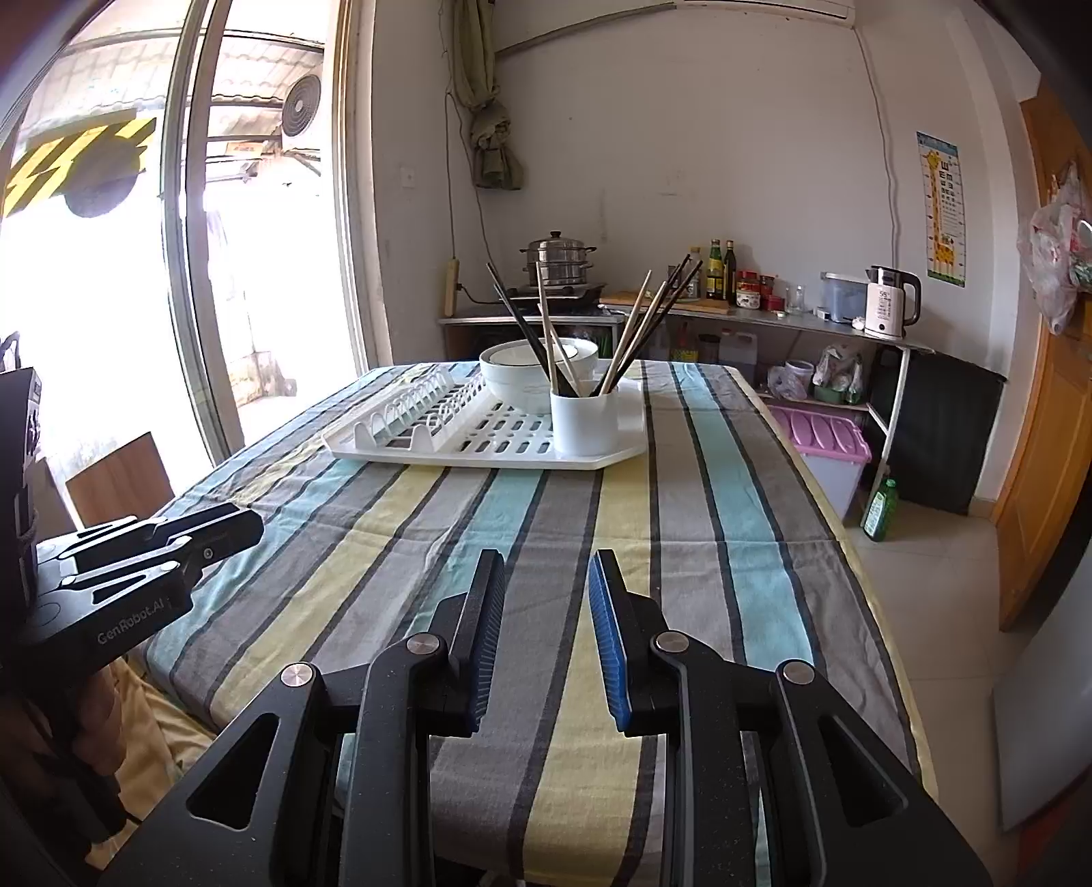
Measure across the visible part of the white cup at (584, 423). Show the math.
Real span: about 6.4 cm
Opposite edges: (553, 426), (617, 421)
Apparent span = sqrt((617 - 553)^2 + (426 - 421)^2) = 64 px
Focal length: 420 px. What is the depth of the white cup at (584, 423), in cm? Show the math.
Depth = focal length * real span / apparent span = 420 * 6.4 / 64 = 42.0 cm
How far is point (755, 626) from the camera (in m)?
0.22
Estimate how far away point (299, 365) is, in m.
2.80
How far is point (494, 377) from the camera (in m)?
0.51
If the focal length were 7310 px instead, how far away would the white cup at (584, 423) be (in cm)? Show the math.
Depth = focal length * real span / apparent span = 7310 * 6.4 / 64 = 731.0 cm
